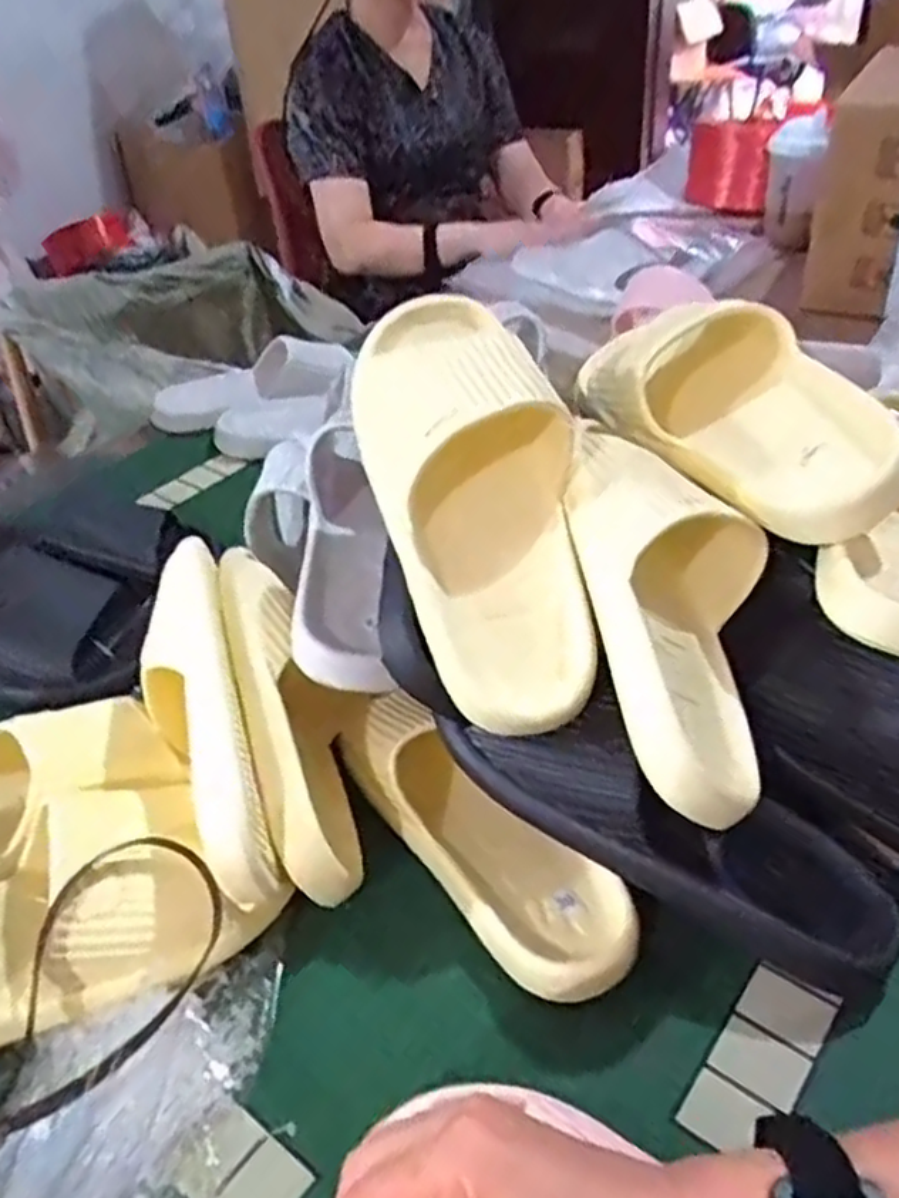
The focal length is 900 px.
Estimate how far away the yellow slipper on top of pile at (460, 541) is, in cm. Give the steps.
Opposite edges: (416, 299), (567, 723)
Actual size ≈ 23.5 cm
Size in pixels = √((567 - 416)² + (723 - 299)²) = 450 px
Distance = focal length · actual size / size in pixels = 900 · 23.5 / 450 = 47.0 cm
